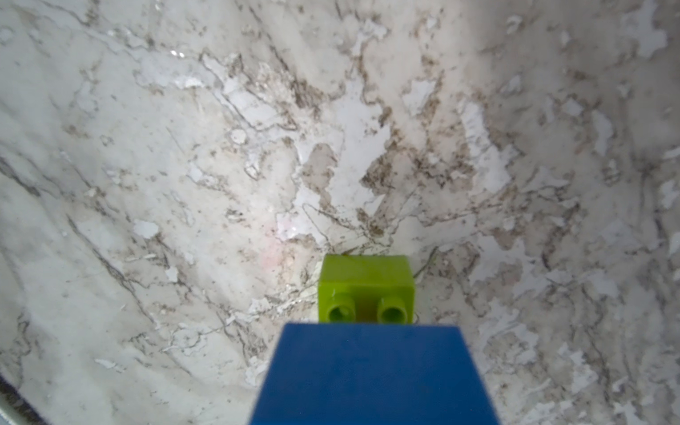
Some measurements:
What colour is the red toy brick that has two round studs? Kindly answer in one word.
Green
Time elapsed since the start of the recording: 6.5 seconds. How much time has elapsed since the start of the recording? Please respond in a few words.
6.5 seconds
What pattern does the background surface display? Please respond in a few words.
A worn, marble-like veined pattern
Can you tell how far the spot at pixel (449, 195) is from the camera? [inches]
4.0 inches
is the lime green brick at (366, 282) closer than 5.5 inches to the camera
yes
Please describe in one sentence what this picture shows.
The picture shows a lime green toy brick with two visible round studs next to a blue, flat-faced object, both seen against a worn, pale surface with dark veining.
